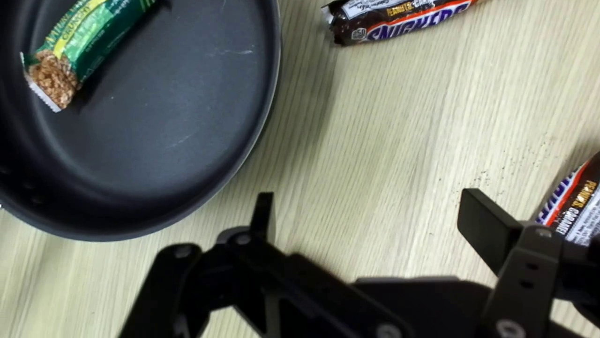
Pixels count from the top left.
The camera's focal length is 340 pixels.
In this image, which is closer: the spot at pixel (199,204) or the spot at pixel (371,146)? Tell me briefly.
Should be the spot at pixel (199,204).
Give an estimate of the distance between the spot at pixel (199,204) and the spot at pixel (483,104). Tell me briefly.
approx 8.6in
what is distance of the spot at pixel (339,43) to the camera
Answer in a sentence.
That's 10.6in.
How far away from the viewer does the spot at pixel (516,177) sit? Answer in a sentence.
That's 10.0in.
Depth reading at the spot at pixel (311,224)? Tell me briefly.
Estimated at 11.1in.
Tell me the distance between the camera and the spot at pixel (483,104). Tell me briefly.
10.1in from the camera.
